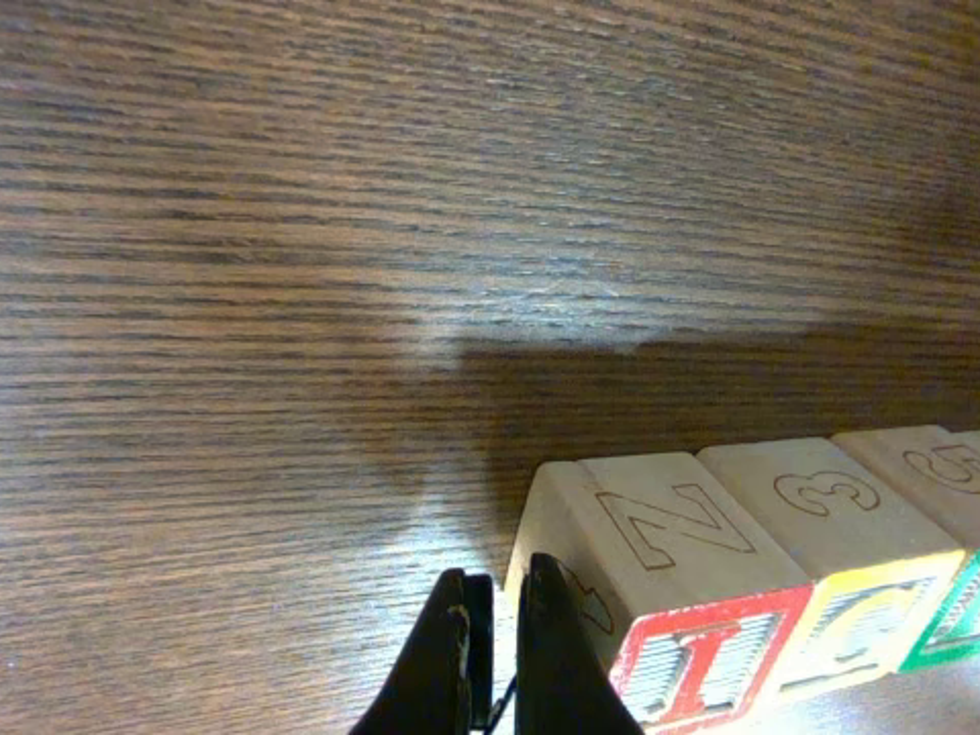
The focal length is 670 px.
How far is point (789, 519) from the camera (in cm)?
9.9
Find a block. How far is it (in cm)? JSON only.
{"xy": [691, 589], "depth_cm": 8.4}
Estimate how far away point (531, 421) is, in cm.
10.0
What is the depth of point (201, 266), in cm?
7.3
